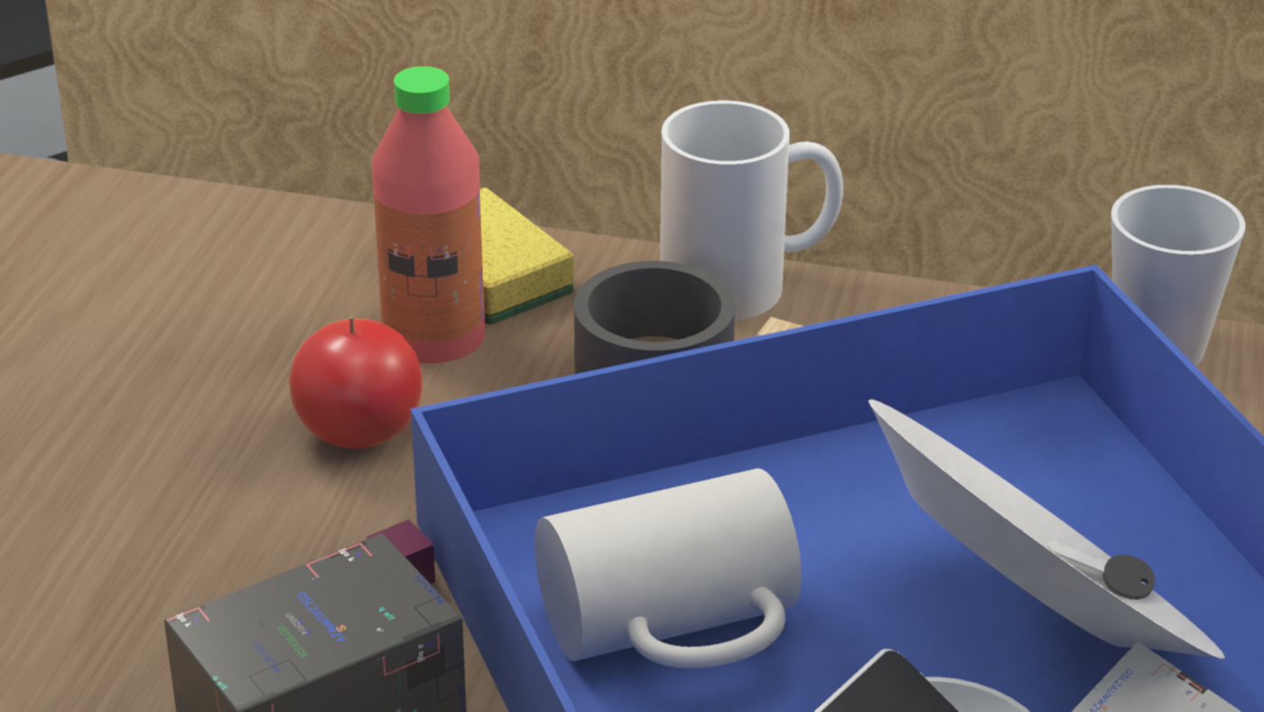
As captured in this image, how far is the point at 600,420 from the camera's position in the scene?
52.41 inches

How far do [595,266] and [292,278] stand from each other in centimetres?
18.5

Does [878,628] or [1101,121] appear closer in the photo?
[878,628]

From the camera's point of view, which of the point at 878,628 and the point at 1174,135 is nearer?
the point at 878,628

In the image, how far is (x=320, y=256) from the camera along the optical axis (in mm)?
1547

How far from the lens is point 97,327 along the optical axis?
1.481 meters

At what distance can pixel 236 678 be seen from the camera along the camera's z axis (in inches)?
44.61

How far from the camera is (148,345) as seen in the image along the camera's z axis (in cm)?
146.6

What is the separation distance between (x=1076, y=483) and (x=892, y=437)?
22.9 centimetres

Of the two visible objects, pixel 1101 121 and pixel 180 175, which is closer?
pixel 1101 121

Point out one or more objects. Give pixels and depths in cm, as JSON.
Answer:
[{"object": "plate", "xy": [1023, 548], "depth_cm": 111.2}, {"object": "key", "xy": [1114, 571], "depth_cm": 125.9}]

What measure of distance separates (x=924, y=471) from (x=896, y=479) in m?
0.219

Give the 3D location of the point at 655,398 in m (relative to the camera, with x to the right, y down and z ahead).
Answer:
(0.013, 0.023, 1.337)

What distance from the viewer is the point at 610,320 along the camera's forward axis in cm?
145.8

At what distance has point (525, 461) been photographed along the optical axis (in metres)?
1.328

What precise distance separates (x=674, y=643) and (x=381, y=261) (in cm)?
31.6

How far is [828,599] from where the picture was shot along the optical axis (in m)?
1.276

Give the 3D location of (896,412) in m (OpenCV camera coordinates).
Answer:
(0.132, 0.028, 1.251)
